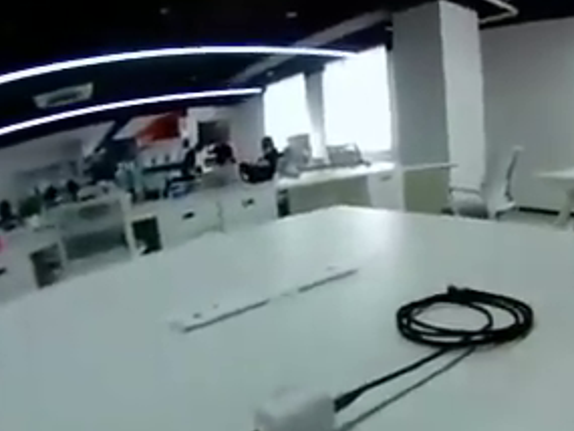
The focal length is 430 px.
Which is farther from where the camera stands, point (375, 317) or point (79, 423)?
point (375, 317)

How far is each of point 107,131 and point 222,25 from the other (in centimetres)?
262.6

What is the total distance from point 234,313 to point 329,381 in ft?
0.779

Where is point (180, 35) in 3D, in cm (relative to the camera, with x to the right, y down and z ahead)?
(-140.9, -217.1, 475.5)

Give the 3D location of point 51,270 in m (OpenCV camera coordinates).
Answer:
(-1.302, 0.219, 2.045)

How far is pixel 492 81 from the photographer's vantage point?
4808 mm

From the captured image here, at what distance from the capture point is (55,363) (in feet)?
1.607

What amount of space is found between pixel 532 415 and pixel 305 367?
21.3 cm

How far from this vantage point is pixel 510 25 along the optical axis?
4476 mm

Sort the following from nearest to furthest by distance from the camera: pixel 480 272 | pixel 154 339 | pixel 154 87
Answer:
pixel 154 339
pixel 480 272
pixel 154 87

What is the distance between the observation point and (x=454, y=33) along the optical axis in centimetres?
414.7

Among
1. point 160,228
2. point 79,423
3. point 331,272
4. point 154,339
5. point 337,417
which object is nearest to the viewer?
point 337,417

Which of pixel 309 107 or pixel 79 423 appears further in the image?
pixel 309 107

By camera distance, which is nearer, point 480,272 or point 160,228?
point 480,272

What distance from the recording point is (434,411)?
27.7 cm

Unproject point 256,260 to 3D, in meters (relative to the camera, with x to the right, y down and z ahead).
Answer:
(-0.060, 0.086, 0.831)

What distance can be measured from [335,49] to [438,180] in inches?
125.79

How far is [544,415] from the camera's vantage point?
237 mm

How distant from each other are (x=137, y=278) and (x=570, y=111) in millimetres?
4855

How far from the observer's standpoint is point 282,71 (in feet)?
23.231

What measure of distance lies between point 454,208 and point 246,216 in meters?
1.743

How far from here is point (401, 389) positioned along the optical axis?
1.036 ft

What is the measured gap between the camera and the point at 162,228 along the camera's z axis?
2.378 metres
